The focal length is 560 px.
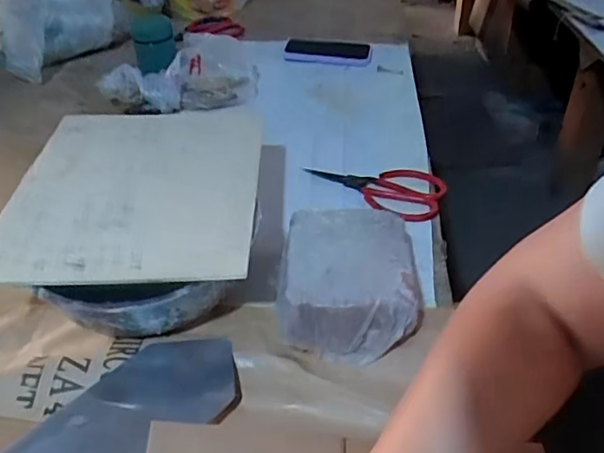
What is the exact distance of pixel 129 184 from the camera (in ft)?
1.898

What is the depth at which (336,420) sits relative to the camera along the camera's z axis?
0.452 meters

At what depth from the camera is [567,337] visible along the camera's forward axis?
33.7 centimetres

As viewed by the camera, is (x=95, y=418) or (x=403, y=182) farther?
(x=403, y=182)

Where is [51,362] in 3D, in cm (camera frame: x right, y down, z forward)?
(-21.7, 11.8, 49.1)

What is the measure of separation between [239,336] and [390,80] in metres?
0.599

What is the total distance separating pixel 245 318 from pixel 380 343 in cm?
13.2

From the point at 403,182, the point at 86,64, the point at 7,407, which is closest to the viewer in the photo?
the point at 7,407

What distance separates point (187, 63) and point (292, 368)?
56.9 centimetres

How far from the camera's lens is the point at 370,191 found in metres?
0.683

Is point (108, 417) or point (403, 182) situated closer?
point (108, 417)

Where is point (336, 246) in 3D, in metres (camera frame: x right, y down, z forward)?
(0.032, 0.019, 0.520)

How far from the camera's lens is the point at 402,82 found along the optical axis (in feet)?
3.119

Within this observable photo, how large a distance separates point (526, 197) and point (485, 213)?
0.137m

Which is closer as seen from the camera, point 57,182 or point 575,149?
point 57,182

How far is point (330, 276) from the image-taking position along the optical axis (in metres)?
0.483

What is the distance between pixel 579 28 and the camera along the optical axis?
1311 millimetres

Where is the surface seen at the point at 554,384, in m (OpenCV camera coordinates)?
(0.154, 0.097, 0.337)

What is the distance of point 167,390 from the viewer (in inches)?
20.10

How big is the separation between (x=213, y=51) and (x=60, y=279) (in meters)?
0.536

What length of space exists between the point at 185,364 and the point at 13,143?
1.557 ft

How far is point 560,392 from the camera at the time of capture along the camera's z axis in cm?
33.8

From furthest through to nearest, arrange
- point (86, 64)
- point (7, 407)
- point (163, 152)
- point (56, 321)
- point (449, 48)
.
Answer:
1. point (449, 48)
2. point (86, 64)
3. point (163, 152)
4. point (56, 321)
5. point (7, 407)
